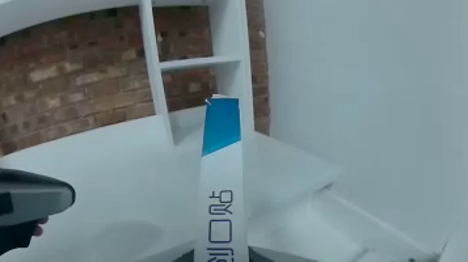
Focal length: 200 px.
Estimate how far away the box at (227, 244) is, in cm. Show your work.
Actual size ≈ 2.4 cm
Endpoints: (197, 244), (247, 244)
Size in the image = 247 − 197 = 50 px
Distance = focal length × actual size / size in the image = 200 × 2.4 / 50 = 9.6 cm
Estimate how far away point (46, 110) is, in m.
0.60
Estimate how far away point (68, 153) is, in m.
0.61
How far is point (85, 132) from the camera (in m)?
0.64
